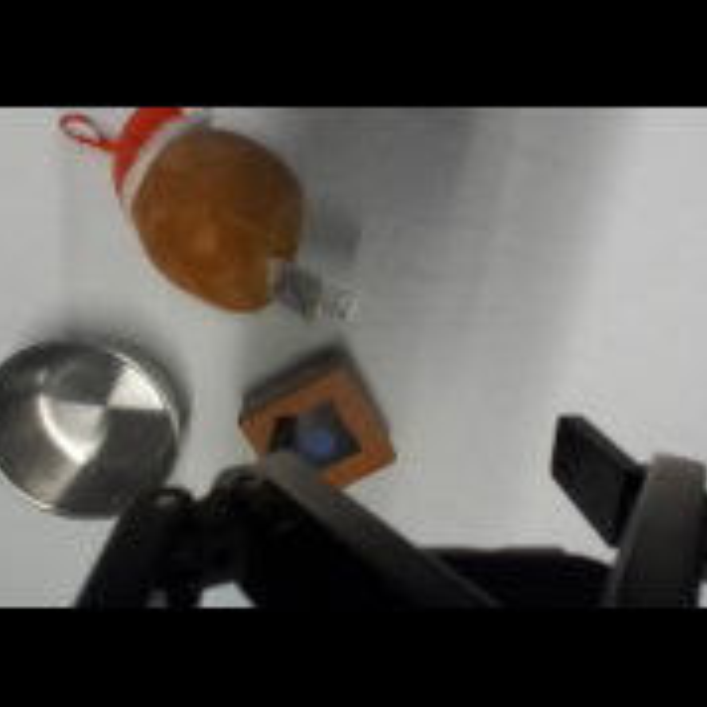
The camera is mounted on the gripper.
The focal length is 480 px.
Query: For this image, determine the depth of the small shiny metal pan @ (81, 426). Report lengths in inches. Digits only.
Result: 14.6
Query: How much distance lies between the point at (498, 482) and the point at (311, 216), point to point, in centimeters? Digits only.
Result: 28.0
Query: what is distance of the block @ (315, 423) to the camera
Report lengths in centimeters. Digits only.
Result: 35.5
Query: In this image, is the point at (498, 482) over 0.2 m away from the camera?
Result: yes
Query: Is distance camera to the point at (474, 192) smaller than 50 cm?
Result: yes
